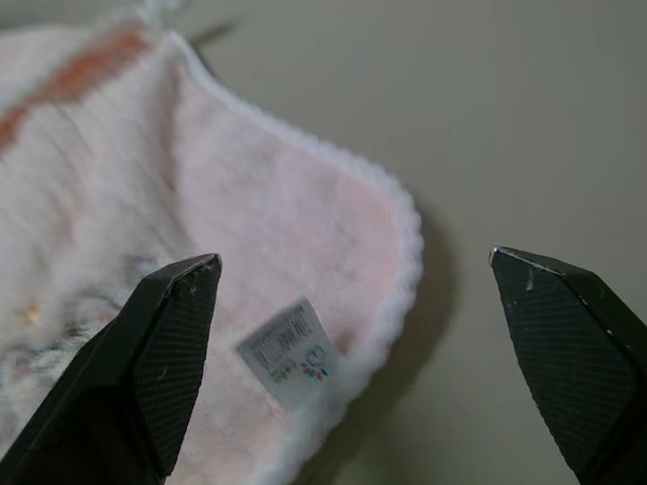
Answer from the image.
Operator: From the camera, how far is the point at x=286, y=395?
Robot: Close to 116 millimetres.
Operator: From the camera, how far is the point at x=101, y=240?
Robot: Close to 164 millimetres.
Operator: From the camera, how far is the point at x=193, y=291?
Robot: Close to 83 millimetres.
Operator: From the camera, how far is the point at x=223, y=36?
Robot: Close to 255 millimetres.
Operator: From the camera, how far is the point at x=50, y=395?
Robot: Close to 58 millimetres.
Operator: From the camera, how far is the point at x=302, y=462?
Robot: Close to 112 millimetres.
